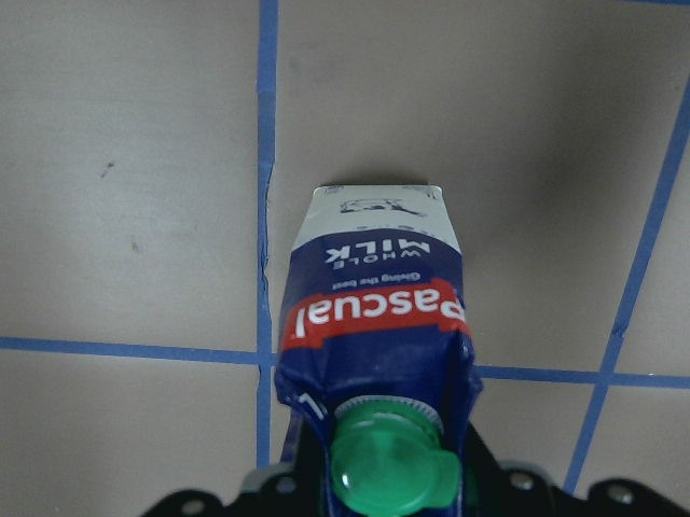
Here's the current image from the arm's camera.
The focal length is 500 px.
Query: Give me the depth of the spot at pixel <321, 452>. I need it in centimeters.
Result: about 13.6 centimeters
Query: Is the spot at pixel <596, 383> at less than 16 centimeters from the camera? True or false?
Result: false
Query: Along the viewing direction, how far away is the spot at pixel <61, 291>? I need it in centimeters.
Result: about 33.3 centimeters
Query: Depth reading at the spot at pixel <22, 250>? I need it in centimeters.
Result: about 32.2 centimeters
